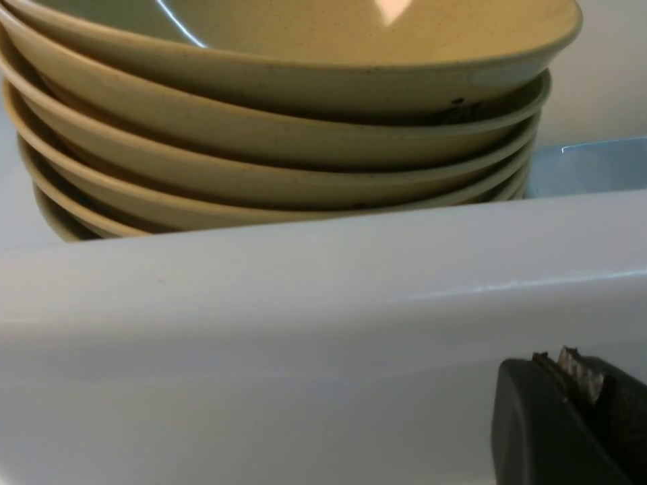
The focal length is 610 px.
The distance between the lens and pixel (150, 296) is 0.109 meters.
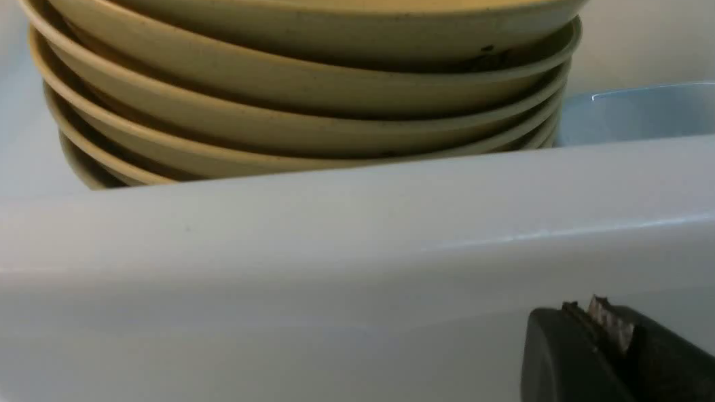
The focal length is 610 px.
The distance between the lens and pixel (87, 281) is 0.105 meters.
